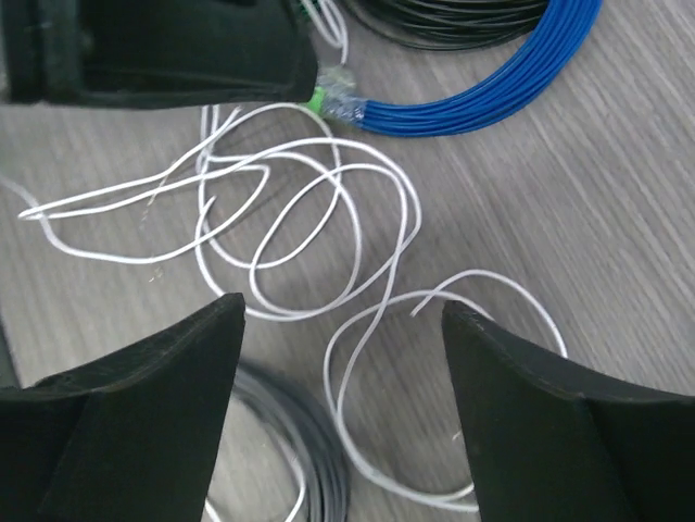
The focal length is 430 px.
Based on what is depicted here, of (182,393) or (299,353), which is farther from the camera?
(299,353)

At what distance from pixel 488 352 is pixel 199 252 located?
0.133 meters

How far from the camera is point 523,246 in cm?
17.0

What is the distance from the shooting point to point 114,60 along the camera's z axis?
0.264 ft

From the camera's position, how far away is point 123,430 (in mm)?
72

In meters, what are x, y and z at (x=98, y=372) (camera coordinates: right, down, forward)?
(-0.048, 0.022, 0.081)

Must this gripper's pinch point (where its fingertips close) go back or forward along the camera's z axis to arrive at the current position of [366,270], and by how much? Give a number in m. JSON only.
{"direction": "forward", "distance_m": 0.029}

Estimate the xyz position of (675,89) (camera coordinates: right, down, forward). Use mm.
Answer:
(130, -68, 167)

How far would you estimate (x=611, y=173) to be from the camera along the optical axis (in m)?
0.167

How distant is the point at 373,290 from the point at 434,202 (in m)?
0.045

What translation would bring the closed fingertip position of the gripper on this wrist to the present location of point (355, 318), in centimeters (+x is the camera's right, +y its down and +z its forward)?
(0.5, 0.6, 2.7)

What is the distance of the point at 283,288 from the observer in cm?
18.3

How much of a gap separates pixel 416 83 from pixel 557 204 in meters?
0.078

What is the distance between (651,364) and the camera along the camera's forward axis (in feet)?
0.518

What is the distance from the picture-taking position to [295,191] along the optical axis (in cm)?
18.7

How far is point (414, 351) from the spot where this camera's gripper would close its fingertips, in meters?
0.041

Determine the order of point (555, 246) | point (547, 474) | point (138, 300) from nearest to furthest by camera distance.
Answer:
point (547, 474) → point (555, 246) → point (138, 300)

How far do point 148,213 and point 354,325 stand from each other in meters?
0.109

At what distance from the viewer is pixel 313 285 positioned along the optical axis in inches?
7.14

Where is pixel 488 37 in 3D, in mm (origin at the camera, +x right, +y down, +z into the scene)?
(58, -93, 176)

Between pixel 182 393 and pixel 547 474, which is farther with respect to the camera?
pixel 182 393

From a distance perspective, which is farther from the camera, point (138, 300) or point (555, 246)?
point (138, 300)

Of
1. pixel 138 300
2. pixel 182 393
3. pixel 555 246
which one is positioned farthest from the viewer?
pixel 138 300

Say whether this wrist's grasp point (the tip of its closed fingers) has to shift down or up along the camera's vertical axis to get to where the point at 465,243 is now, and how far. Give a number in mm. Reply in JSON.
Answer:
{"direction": "up", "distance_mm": 25}

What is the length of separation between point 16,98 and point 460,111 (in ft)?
0.485

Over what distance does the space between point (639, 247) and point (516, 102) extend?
74 mm

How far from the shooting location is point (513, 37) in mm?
176
